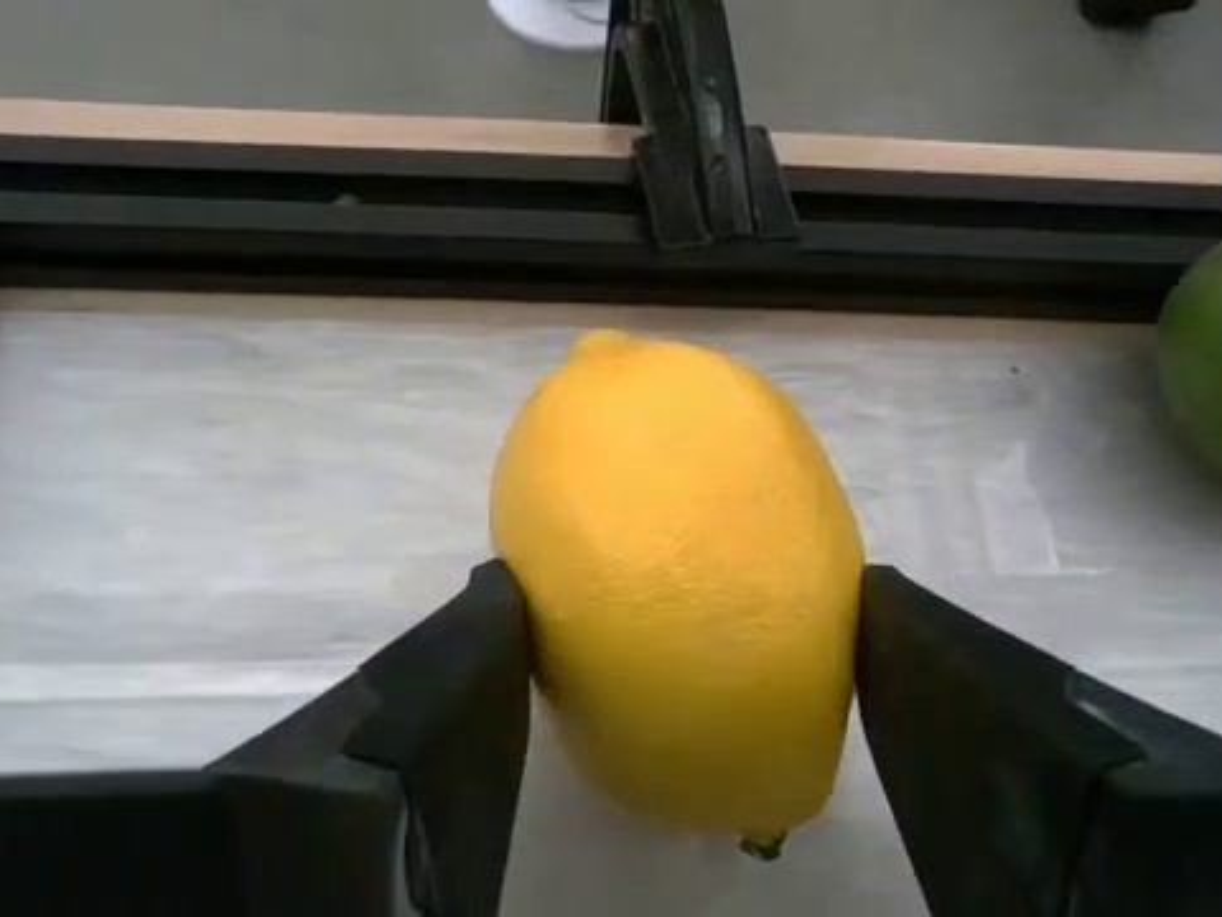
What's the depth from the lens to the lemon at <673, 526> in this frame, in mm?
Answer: About 92 millimeters.
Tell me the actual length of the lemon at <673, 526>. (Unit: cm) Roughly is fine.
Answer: Roughly 6 centimeters.
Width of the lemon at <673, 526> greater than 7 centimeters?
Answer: no
